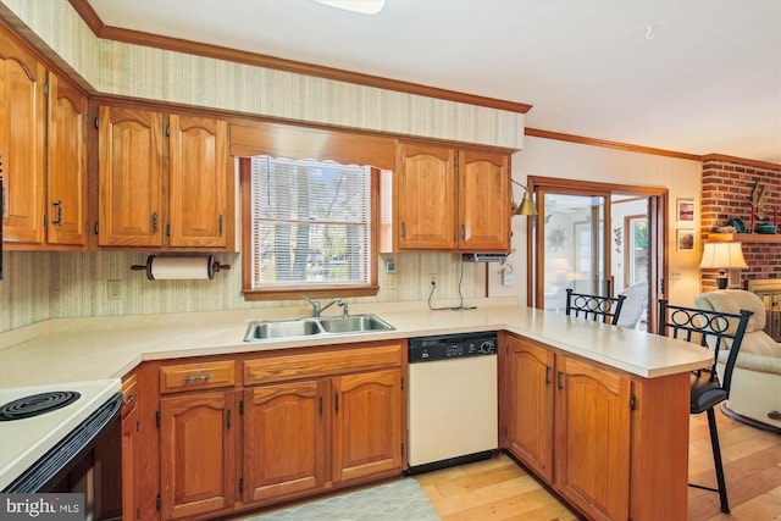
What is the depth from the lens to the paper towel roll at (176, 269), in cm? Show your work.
Opposite edges: (146, 267), (213, 268)
Physical size across the view ≈ 39.1 cm
Size in the image = √((213 - 146)² + (268 - 267)²) = 67 px
Focal length ≈ 370 px
Distance from the camera = focal length · physical size / size in the image = 370 · 39.1 / 67 = 215.9 cm
